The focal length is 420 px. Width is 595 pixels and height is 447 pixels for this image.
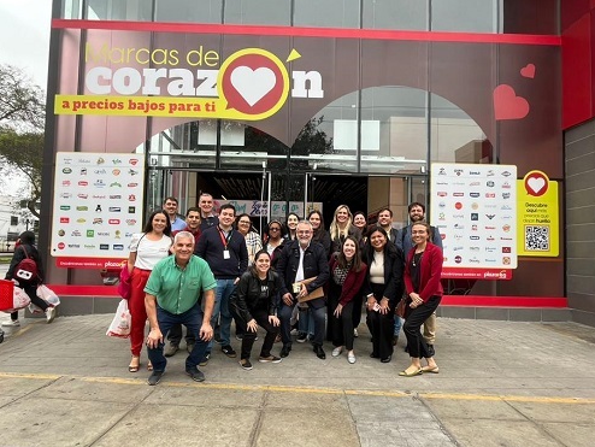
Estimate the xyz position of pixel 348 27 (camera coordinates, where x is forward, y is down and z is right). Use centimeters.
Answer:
(958, -434, 112)

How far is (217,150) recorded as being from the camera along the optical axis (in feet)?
29.5

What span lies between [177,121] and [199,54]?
151 centimetres

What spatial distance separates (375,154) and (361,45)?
2.42 metres

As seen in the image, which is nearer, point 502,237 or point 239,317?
point 239,317

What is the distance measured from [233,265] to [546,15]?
902cm

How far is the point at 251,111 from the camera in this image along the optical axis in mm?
9057

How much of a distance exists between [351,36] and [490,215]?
4.84 m

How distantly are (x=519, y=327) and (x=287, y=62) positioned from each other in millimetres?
7132

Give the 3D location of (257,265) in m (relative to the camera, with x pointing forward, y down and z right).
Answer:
(5.11, 0.52, -0.50)

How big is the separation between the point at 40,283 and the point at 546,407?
771 cm

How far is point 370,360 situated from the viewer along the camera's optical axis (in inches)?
214

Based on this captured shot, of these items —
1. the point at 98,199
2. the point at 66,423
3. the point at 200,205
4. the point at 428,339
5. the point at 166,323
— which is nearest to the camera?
the point at 66,423

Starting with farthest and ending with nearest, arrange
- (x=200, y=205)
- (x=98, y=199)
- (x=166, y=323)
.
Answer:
(x=98, y=199)
(x=200, y=205)
(x=166, y=323)

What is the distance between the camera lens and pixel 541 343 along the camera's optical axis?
22.1ft

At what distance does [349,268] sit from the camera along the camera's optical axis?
216 inches

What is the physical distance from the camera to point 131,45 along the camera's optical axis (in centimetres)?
895

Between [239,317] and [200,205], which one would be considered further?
[200,205]

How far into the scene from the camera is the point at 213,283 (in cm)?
450

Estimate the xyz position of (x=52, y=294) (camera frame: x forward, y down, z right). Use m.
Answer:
(7.46, 1.29, -4.45)

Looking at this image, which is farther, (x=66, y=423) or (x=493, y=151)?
(x=493, y=151)

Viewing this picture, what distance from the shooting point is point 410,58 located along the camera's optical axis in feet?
31.0

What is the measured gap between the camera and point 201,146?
29.4ft
